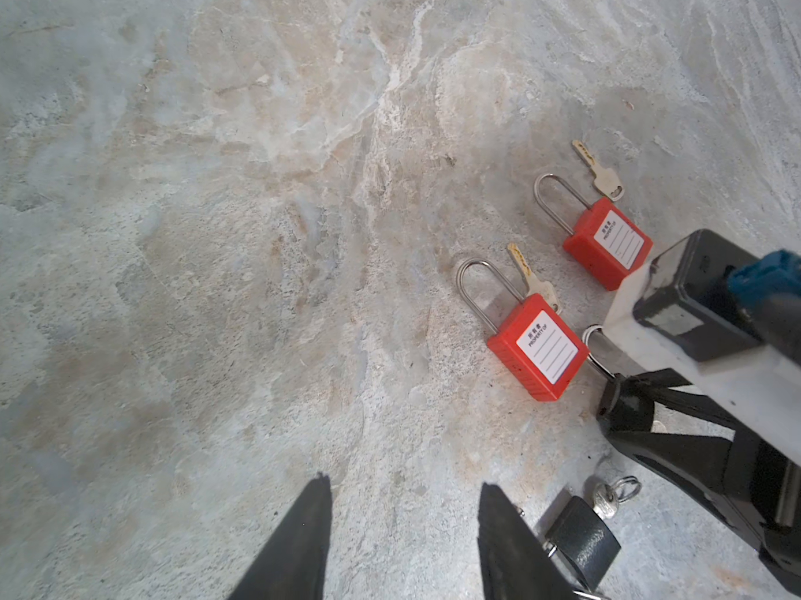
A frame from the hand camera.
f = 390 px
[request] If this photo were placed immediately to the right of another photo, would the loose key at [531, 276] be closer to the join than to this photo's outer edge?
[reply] No.
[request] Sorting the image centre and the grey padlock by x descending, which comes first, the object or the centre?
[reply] The object.
